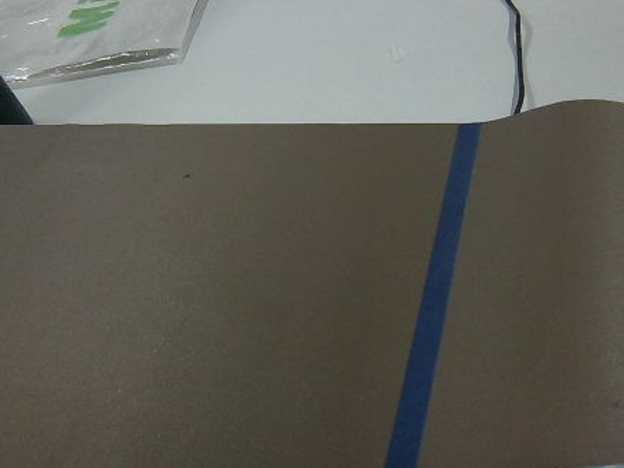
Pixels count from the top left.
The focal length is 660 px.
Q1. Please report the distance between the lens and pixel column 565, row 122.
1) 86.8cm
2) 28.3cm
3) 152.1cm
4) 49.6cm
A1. 2

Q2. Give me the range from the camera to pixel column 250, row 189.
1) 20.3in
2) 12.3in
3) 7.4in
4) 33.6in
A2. 2

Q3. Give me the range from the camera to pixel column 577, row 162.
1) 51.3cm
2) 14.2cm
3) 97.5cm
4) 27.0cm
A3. 4

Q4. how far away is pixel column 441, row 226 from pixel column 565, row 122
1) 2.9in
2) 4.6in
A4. 1

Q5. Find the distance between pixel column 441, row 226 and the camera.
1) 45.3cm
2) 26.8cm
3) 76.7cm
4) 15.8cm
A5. 2

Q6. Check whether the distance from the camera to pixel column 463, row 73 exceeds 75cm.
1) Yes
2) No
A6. 2

